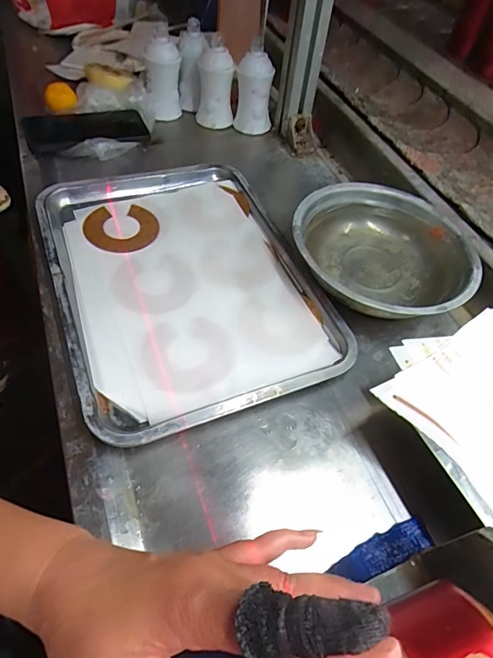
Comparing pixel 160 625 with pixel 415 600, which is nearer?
pixel 160 625

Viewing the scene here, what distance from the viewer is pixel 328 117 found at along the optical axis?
70.2cm

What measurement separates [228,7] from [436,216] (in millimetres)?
454

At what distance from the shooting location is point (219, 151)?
659 mm

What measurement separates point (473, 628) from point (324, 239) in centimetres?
39.7

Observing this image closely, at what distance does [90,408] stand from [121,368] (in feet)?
0.17

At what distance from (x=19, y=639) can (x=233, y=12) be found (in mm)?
797

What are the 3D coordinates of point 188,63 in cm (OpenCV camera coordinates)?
(-8.9, -40.6, 64.1)

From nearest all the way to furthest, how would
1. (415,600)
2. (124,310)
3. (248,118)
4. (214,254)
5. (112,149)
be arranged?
1. (415,600)
2. (124,310)
3. (214,254)
4. (112,149)
5. (248,118)

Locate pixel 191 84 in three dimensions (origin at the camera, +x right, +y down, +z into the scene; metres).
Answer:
(-0.088, -0.390, 0.670)

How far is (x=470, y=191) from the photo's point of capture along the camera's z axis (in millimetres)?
586

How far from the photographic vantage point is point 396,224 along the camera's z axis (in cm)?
51.8

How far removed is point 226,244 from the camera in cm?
49.6

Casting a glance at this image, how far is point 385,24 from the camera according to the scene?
110.3 cm

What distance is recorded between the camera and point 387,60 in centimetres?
84.0

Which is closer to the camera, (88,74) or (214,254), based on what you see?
(214,254)

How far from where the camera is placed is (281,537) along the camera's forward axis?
25.9 cm

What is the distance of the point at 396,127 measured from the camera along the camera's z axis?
67.3 centimetres

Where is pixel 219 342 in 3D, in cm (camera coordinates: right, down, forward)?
(-2.6, 1.3, 40.5)

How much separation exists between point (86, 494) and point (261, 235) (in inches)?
13.36

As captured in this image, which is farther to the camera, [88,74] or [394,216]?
[88,74]

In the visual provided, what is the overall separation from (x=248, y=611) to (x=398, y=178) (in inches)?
21.72

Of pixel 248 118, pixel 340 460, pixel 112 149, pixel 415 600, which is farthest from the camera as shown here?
pixel 248 118
